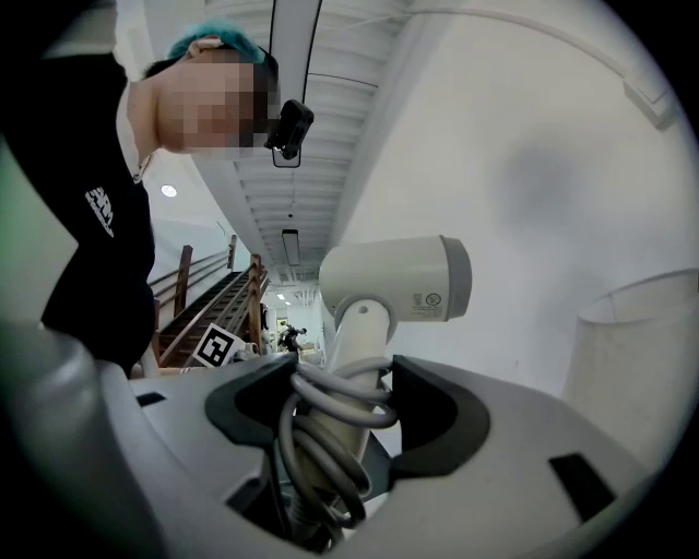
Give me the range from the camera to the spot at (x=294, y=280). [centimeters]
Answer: ~456.1 cm
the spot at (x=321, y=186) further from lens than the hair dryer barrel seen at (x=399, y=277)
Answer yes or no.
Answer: Yes
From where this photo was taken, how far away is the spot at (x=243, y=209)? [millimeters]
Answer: ~1654 mm
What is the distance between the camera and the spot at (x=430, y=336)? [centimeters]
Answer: ~59.9 cm
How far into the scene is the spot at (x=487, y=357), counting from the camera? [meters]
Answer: ~0.359 m
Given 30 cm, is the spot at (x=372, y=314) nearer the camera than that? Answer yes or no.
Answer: Yes
